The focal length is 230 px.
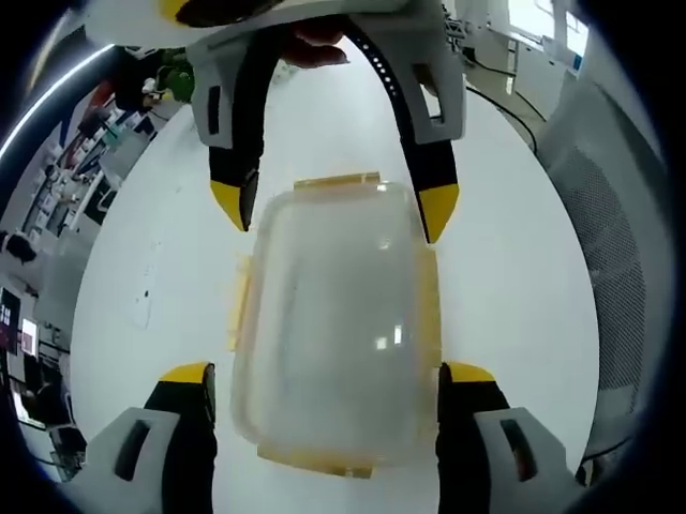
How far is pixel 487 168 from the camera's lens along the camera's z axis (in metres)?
0.215

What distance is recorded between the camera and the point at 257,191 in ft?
0.933

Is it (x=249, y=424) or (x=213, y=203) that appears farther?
(x=213, y=203)

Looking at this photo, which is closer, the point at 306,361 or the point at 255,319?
the point at 306,361

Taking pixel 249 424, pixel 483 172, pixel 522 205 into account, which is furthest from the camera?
pixel 483 172

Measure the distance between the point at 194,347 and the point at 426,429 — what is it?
24.7 centimetres

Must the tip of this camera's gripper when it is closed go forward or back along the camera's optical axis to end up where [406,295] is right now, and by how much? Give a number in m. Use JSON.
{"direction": "forward", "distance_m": 0.057}

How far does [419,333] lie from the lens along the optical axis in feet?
0.544

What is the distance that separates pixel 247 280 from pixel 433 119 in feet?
0.716

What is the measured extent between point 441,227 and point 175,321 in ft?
1.007

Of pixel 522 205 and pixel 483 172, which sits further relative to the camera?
pixel 483 172

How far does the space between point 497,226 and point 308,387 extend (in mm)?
232

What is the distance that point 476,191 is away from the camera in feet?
0.677

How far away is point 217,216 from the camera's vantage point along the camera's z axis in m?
0.285

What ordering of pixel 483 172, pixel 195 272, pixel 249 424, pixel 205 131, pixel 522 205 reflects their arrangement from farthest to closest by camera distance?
pixel 195 272 → pixel 483 172 → pixel 522 205 → pixel 249 424 → pixel 205 131

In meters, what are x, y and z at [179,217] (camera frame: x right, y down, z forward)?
(-0.274, -0.072, 0.319)

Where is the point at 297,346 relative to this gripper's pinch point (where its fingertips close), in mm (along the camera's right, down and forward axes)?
(-33, 24, 60)

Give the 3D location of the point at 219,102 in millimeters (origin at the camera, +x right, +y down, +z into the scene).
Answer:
(-54, -71, 73)

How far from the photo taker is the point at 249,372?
0.183m

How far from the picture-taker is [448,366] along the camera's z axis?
0.303 feet

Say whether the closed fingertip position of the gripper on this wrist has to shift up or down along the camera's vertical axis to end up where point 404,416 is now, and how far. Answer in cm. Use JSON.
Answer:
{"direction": "down", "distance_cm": 7.0}

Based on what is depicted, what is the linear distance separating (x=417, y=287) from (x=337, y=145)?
22.1 cm

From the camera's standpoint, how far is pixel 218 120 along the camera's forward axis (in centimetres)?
8.1

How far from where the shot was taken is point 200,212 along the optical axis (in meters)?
0.303

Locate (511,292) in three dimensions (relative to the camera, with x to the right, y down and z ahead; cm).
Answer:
(15.4, 2.9, 15.7)

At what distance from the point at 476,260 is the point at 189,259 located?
0.342 meters

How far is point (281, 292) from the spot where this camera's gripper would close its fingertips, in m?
0.101
